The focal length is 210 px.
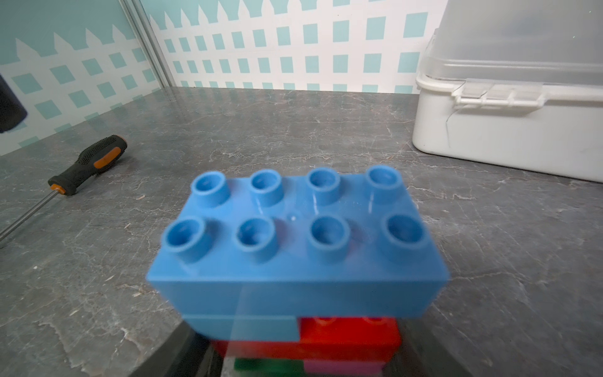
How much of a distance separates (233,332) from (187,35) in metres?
0.65

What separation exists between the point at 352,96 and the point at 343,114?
69 mm

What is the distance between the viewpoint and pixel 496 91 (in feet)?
0.53

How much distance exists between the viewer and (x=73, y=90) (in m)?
0.48

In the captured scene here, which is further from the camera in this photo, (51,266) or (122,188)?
(122,188)

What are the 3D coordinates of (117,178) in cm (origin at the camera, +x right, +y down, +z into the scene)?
(-23.1, -0.5, 27.1)

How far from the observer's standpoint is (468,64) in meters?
0.17

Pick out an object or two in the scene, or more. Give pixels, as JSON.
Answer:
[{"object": "short blue brick", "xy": [247, 327]}, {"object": "long blue brick", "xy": [300, 254]}]

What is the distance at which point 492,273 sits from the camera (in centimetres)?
13.2

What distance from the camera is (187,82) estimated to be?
61.6cm

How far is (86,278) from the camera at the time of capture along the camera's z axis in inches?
6.54

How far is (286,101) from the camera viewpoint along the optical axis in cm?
39.9

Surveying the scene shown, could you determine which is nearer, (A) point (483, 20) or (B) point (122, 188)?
(A) point (483, 20)

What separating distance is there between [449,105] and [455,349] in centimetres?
17.1

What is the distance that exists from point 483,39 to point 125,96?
2.409ft

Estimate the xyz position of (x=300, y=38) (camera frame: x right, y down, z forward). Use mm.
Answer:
(6, -266, 417)

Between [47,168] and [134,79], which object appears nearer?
[47,168]

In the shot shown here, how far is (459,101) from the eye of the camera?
171 mm
